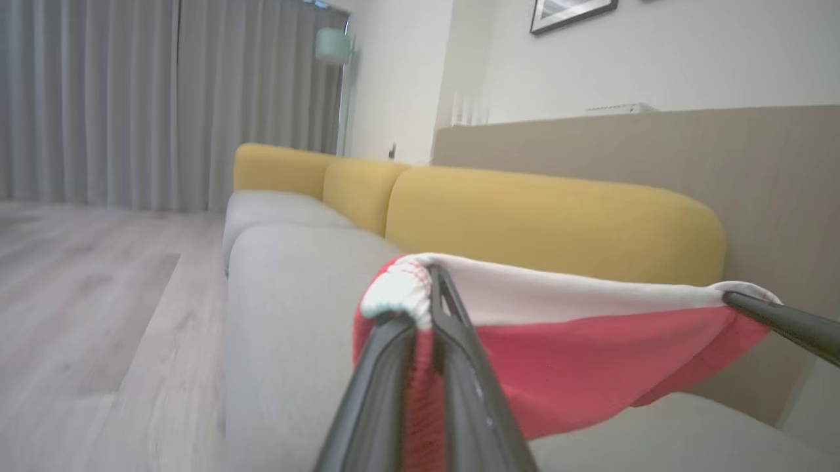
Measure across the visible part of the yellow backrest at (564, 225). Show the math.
Real size ≈ 112.5 cm
Edges: (389, 206), (724, 243)
Apparent size = √((724 − 389)² + (243 − 206)²) = 337 px
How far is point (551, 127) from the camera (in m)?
1.104
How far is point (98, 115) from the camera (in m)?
2.435
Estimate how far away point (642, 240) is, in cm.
57.7
